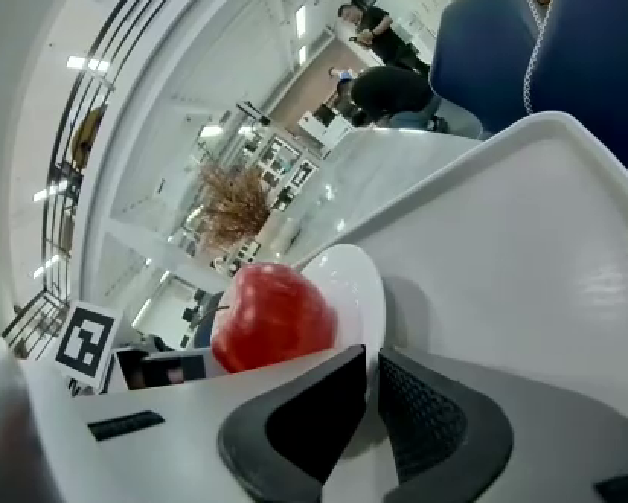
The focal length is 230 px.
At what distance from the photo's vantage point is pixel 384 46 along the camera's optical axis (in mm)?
1846

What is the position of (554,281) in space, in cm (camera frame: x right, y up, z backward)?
(10.5, -1.6, -6.8)

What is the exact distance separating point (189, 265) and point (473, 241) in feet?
10.483

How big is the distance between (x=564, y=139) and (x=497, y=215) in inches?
2.56

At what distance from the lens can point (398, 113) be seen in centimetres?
141.8

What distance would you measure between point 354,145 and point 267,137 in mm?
2027

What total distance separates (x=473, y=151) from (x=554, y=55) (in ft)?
0.850

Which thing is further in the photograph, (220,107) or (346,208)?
(220,107)

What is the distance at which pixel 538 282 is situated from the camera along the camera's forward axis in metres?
0.075

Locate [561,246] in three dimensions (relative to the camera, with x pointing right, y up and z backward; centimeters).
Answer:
(11.4, 0.0, -6.9)

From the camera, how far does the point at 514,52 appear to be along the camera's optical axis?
0.745ft

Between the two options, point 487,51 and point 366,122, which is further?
point 366,122

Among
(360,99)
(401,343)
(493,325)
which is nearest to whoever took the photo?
(493,325)

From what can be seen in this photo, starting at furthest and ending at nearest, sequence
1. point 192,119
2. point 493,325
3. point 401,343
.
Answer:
point 192,119
point 401,343
point 493,325

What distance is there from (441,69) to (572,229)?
67.3 centimetres

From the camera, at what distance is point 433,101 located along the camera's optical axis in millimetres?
1278

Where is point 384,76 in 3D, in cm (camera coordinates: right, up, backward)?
(44.2, 123.7, -131.5)

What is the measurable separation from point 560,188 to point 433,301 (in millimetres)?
101

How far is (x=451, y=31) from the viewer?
1.145 ft

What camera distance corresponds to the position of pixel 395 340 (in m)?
0.143

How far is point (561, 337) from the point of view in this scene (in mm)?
57

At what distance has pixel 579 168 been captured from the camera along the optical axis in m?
0.065

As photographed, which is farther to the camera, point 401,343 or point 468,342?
point 401,343
